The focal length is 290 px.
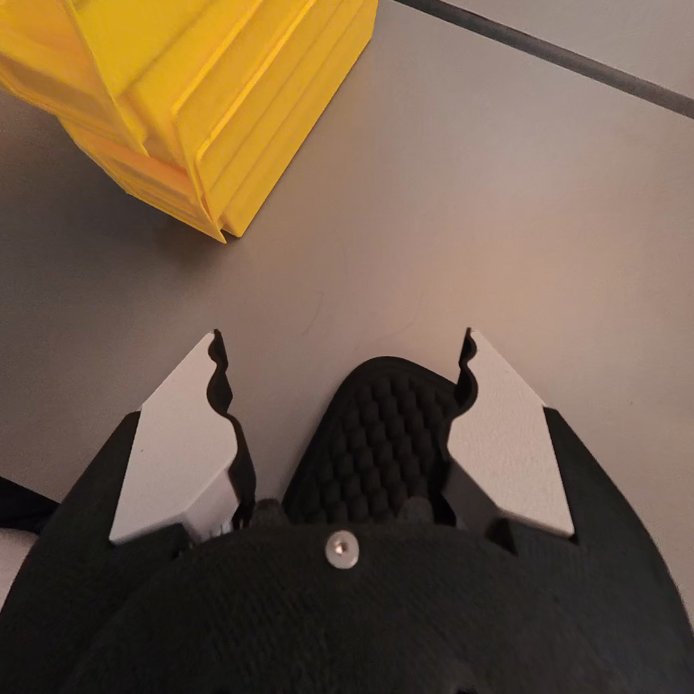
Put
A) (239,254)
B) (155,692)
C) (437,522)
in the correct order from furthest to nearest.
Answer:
1. (239,254)
2. (437,522)
3. (155,692)

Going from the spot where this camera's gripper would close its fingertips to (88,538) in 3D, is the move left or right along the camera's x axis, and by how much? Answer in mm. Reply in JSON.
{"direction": "left", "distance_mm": 48}

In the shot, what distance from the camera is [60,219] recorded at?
263mm

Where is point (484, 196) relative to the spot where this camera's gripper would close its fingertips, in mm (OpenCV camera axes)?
(136, -134, 132)

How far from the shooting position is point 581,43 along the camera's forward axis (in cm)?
32.0

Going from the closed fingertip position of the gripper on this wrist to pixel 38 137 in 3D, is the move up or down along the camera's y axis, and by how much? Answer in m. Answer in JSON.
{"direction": "up", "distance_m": 0.185}

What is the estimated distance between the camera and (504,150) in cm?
29.5

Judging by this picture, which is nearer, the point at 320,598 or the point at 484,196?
the point at 320,598

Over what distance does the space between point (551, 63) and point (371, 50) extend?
0.197m

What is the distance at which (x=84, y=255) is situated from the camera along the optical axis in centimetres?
25.9

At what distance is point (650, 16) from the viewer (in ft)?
1.084

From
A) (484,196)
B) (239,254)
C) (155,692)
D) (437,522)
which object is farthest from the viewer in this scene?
(484,196)

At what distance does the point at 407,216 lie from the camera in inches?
10.97

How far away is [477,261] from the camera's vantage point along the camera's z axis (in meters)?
0.274

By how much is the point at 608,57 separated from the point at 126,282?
55.0cm

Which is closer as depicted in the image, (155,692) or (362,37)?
(155,692)

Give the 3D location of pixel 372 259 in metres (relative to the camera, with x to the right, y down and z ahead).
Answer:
(0.023, -0.081, 0.270)

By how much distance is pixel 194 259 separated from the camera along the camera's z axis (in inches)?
10.33

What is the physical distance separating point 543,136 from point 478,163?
0.258ft

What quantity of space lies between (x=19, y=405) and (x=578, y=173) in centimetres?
54.9

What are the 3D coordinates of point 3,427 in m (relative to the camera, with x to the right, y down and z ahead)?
(-0.275, 0.064, 0.233)

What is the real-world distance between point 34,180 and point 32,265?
83 millimetres

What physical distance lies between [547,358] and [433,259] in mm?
136

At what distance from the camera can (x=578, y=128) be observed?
0.992ft

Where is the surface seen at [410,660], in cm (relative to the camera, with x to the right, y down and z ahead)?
(0.8, 4.2, 3.9)

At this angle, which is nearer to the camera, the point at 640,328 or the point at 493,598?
the point at 493,598

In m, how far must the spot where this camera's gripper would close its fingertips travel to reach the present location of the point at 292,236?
0.155
